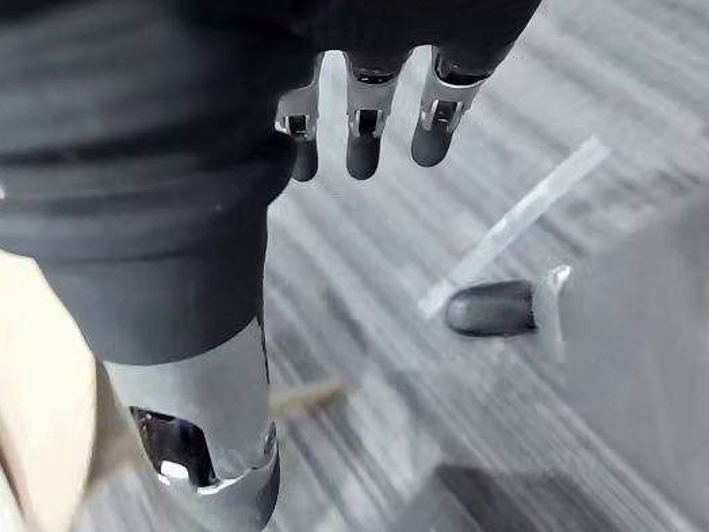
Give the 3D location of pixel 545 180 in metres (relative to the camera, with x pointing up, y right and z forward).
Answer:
(0.118, 0.262, 0.593)

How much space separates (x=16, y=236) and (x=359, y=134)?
0.442ft

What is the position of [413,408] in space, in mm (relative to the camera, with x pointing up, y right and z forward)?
(-212, 86, 618)

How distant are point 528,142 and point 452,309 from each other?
0.260 meters

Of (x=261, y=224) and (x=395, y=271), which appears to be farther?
(x=395, y=271)

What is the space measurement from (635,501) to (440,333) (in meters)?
0.293

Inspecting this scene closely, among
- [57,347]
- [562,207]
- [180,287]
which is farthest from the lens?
[562,207]

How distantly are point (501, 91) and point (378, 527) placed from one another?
2.214 ft

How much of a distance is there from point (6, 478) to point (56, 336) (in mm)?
135

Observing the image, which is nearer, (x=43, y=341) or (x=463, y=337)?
(x=43, y=341)

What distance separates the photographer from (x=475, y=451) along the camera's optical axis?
0.579 m

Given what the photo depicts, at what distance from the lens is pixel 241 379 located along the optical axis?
0.070m

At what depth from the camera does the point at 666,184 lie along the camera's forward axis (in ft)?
1.819

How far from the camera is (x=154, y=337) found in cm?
5.8

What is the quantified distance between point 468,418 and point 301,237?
39.2cm

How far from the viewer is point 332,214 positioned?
70.3cm

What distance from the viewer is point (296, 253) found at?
0.722m

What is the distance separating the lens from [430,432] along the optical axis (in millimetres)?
605

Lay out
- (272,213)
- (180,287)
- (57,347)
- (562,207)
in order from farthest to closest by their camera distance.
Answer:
(272,213)
(562,207)
(57,347)
(180,287)

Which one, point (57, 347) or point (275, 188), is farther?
point (57, 347)

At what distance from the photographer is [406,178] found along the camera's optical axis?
66.0cm

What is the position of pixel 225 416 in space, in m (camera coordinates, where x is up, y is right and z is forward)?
(-0.026, -0.022, 0.069)

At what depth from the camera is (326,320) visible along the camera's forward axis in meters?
0.687
